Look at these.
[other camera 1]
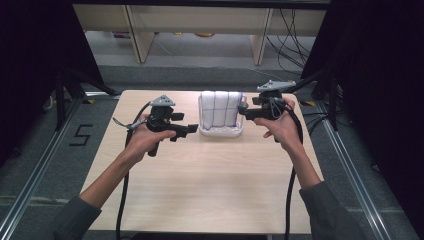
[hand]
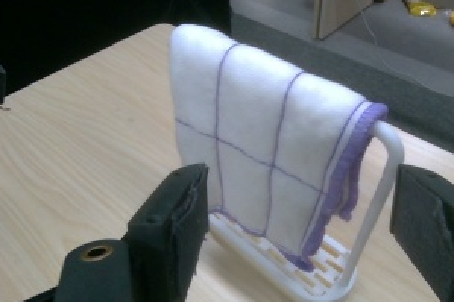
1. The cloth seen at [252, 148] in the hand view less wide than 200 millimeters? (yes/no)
yes
